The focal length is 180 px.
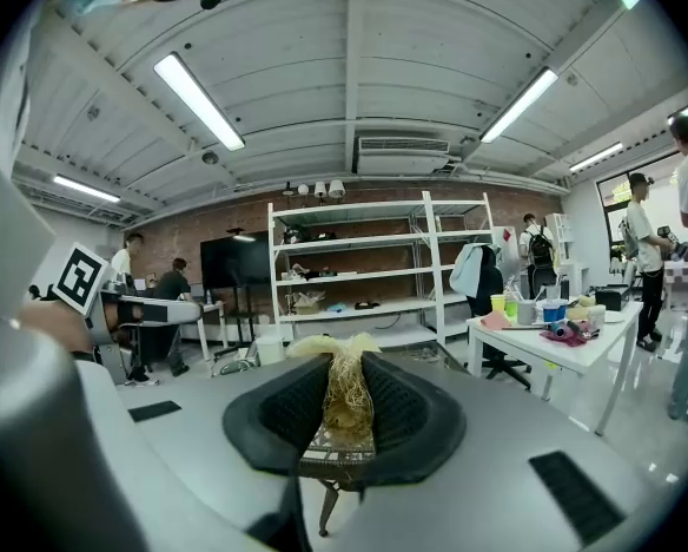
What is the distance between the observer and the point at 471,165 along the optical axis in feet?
8.43

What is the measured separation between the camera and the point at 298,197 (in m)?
2.71

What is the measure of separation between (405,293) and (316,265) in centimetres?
143.1

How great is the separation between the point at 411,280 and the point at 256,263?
226.9 cm

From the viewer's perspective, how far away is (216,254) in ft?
7.38

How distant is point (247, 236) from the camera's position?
7.355ft

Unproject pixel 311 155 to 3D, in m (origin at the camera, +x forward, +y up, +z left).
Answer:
(2.400, 1.869, 0.514)

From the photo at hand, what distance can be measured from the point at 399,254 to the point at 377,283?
57.3cm

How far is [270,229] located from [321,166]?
1.57 m

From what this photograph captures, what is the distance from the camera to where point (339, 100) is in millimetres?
1430

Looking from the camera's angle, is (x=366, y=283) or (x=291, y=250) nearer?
(x=291, y=250)

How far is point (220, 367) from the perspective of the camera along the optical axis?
6.301ft

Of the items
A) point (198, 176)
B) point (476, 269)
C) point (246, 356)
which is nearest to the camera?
point (476, 269)

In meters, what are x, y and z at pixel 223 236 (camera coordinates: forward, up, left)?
(2.728, 0.665, 2.111)

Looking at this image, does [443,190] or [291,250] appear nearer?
[291,250]

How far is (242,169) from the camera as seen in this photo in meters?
2.46

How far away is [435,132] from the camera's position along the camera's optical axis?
1.90 metres
